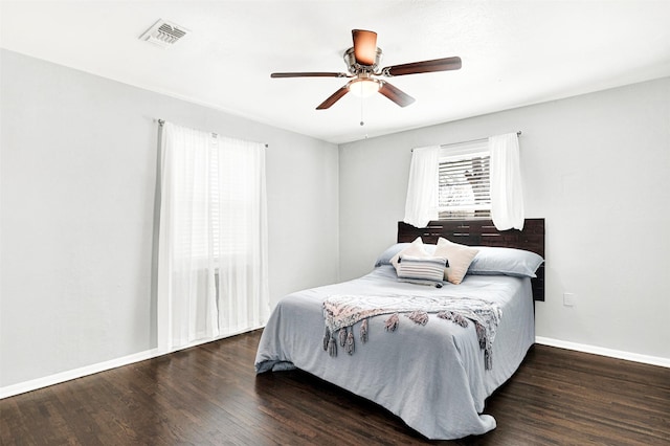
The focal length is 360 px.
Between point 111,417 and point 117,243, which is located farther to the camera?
point 117,243

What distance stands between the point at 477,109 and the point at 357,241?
7.86 feet

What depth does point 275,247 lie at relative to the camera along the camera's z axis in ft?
15.2

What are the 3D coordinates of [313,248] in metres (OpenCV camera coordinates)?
(-0.31, 0.37, 5.17)

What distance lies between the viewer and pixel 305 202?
5.04 metres

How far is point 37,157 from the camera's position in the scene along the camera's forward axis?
275 cm

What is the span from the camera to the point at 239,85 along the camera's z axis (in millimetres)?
3309

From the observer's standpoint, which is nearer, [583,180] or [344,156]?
[583,180]

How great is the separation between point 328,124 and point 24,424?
3.87 metres

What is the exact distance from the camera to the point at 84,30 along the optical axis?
2.40 m

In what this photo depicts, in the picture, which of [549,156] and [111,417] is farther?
[549,156]

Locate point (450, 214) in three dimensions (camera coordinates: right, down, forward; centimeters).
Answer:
(141, -11, 436)

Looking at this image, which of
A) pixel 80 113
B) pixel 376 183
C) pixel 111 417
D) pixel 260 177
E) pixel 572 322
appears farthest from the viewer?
pixel 376 183

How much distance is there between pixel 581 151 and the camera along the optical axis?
3506mm

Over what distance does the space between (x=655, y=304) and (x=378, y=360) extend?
105 inches

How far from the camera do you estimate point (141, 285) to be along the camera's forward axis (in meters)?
3.35

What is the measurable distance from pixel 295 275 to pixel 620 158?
12.4 feet

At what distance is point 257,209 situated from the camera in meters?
4.25

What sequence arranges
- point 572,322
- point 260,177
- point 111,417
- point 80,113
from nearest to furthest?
point 111,417 < point 80,113 < point 572,322 < point 260,177

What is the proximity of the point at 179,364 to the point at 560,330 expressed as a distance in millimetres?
3695

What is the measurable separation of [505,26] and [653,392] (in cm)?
279

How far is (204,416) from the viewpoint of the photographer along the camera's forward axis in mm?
2314

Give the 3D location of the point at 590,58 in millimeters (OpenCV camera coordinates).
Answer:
(1987, -1280, 2770)
